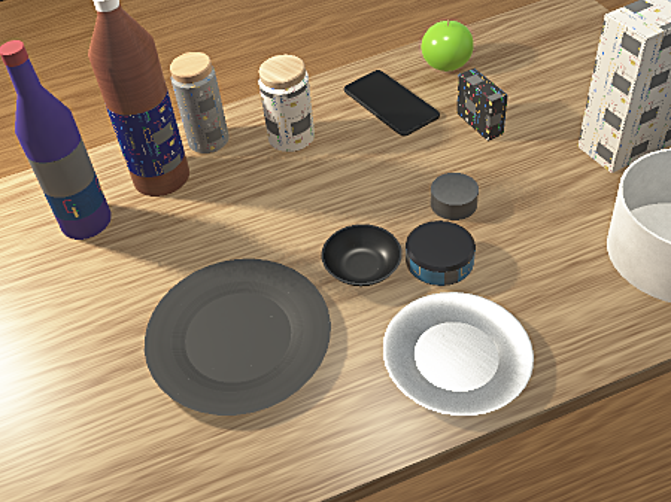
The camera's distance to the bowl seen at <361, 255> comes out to 40.0 inches.
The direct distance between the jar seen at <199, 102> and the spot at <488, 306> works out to 19.4 inches.
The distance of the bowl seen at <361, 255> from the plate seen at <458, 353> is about 7.3 inches.
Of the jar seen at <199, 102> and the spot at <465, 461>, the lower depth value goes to the jar seen at <199, 102>.
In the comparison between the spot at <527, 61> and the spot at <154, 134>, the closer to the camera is the spot at <154, 134>.
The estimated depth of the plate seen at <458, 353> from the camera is 35.8 inches.
